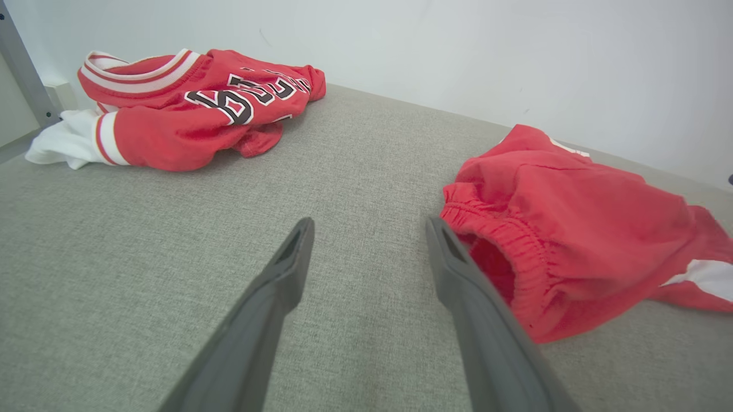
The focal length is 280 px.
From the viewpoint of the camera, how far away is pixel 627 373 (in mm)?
167

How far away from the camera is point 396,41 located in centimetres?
55.0

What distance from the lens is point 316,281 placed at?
0.586 feet

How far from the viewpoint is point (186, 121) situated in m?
0.204

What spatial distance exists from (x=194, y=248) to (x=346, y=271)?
0.332ft

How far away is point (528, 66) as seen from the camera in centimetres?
54.2

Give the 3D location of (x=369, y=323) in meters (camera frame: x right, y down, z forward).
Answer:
(0.002, 0.063, 0.168)

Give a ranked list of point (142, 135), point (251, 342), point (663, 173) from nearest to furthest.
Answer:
point (251, 342) < point (142, 135) < point (663, 173)

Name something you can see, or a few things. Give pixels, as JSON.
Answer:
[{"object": "gathered elastic waistband", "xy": [504, 241]}]

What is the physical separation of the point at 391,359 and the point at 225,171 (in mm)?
193

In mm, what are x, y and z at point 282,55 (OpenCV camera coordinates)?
(-181, -357, 593)

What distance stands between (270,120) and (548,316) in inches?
9.96

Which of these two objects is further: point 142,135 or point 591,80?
point 591,80

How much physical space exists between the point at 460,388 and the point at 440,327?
0.034 meters

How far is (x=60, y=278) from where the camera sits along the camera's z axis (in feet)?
0.511

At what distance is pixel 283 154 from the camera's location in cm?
25.6

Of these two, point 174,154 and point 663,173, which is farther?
point 663,173

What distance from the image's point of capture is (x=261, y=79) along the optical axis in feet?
0.892
